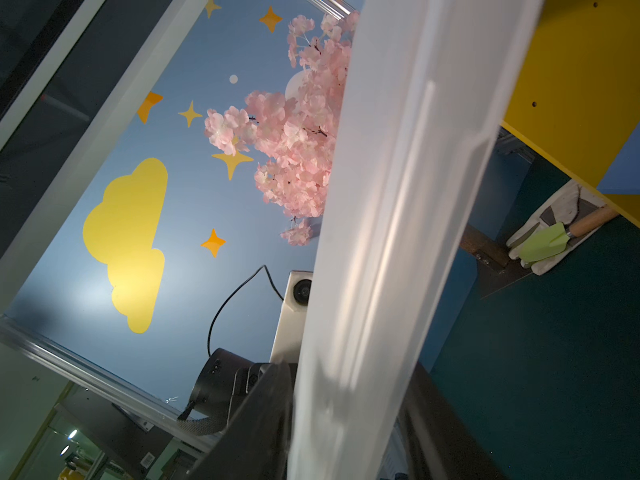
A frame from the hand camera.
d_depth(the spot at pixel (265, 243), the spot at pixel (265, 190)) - 11 cm
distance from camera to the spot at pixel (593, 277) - 41 cm
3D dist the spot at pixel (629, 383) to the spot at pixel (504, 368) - 19 cm
